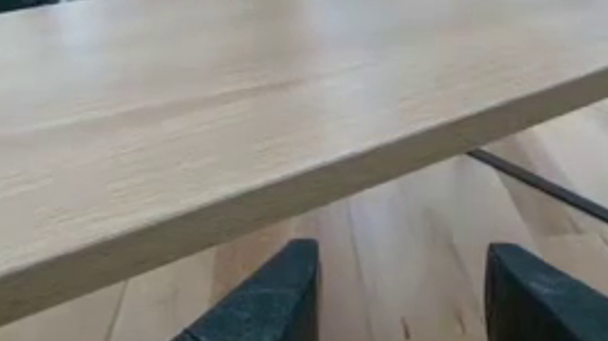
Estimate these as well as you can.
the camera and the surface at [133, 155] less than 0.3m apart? Yes
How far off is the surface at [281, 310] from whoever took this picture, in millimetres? I'd estimate 82mm.
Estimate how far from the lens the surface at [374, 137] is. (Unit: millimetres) Maybe 209mm.
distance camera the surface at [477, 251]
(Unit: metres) Roughly 0.406m from the viewpoint.
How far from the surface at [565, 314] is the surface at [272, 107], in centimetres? About 16.2cm, straight-line.
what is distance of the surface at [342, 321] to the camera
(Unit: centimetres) Its depth is about 35.5cm.
